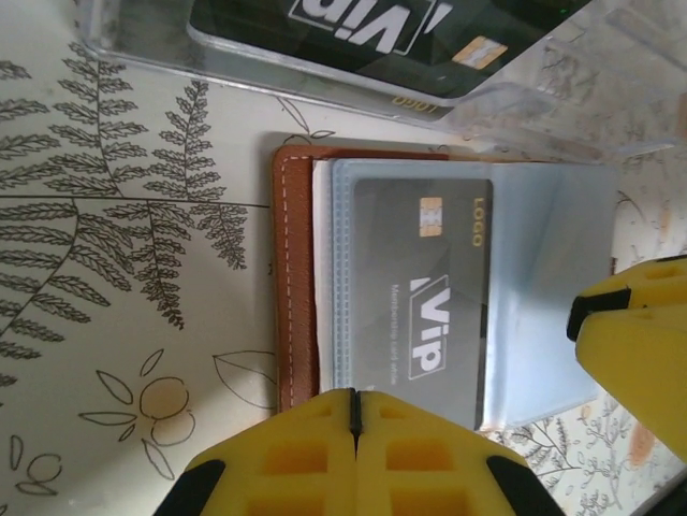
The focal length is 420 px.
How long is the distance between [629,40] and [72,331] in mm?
242

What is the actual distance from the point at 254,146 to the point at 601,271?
14.9 cm

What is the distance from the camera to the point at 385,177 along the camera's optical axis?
10.8 centimetres

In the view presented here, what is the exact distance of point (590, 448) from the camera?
22.3cm

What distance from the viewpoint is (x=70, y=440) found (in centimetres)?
8.5

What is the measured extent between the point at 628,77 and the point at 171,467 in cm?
24.0

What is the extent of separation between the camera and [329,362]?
10.8 cm

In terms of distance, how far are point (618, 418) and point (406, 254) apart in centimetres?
20.9

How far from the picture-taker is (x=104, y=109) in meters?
0.081

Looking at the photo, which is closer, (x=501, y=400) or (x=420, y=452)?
(x=420, y=452)

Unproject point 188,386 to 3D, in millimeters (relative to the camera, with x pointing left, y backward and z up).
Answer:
(37, -97, -30)

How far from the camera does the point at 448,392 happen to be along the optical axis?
132mm

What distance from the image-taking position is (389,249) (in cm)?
11.2

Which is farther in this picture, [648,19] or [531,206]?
[648,19]

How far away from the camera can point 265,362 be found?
108mm

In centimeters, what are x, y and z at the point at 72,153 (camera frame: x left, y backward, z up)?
(5.3, -7.9, 2.0)

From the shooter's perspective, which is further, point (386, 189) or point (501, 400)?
point (501, 400)

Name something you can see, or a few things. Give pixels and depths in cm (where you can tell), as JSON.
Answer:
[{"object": "flat reddish-brown leather card holder", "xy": [295, 280], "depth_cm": 10.3}, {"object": "clear plastic tray", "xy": [515, 118]}]
